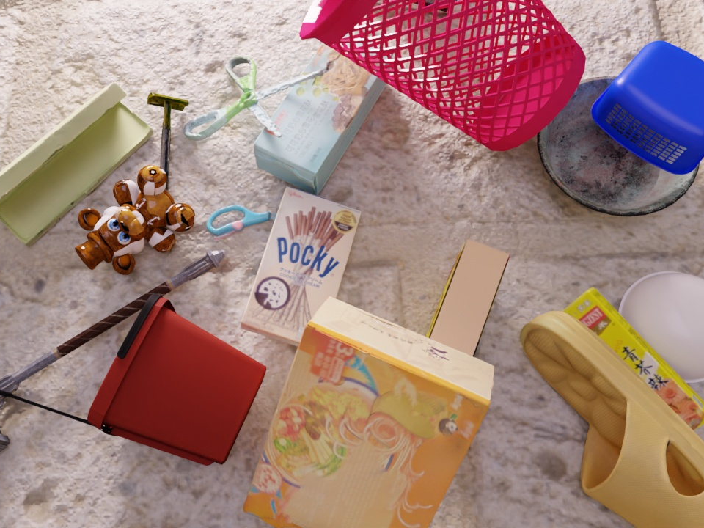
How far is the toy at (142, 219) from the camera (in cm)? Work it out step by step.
Edges: (74, 248), (167, 179)
Actual span across the view ≈ 11.7 cm
Span in pixels = √((167 − 74)² + (248 − 179)²) = 116 px
Focal length ≈ 670 px
Distance = focal length × actual span / span in pixels = 670 × 11.7 / 116 = 67.6 cm
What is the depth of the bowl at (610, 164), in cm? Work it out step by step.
Edges: (578, 85), (683, 195)
Actual span across the view ≈ 15.6 cm
Span in pixels = √((683 − 578)² + (195 − 85)²) = 152 px
Distance = focal length × actual span / span in pixels = 670 × 15.6 / 152 = 68.8 cm
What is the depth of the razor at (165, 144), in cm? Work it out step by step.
Edges: (188, 102), (168, 183)
Actual span across the view ≈ 9.1 cm
Span in pixels = √((188 − 168)² + (183 − 102)²) = 83 px
Distance = focal length × actual span / span in pixels = 670 × 9.1 / 83 = 73.5 cm
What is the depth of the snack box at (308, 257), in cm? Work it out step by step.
Edges: (325, 199), (277, 339)
Actual span across the view ≈ 14.7 cm
Span in pixels = √((325 − 277)² + (339 − 199)²) = 148 px
Distance = focal length × actual span / span in pixels = 670 × 14.7 / 148 = 66.5 cm
